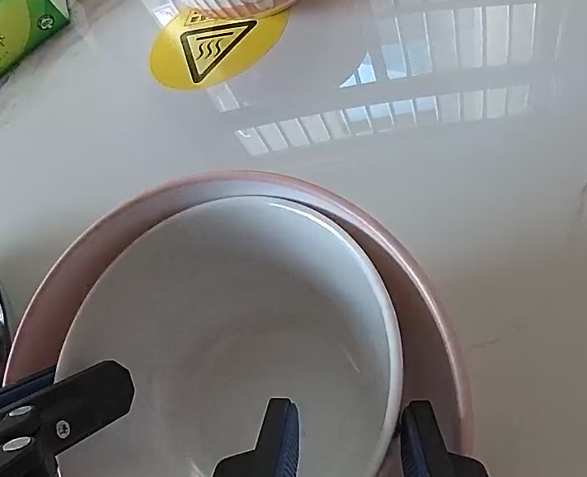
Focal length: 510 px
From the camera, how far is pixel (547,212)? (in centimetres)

The distance from the camera to pixel (547,212) is 19.9 centimetres.

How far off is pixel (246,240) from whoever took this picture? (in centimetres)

Pixel (246,240) lies at roughly 15.9 centimetres from the camera.

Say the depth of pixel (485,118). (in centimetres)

Pixel (485,118) lies at roughly 22.7 centimetres from the camera.

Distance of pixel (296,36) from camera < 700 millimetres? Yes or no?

yes

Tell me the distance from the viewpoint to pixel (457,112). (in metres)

Pixel (457,112) sits 0.233 metres from the camera.

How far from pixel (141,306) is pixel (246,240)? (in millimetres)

Measured point to point, pixel (246,240) and pixel (141,306) are 45 millimetres apart.

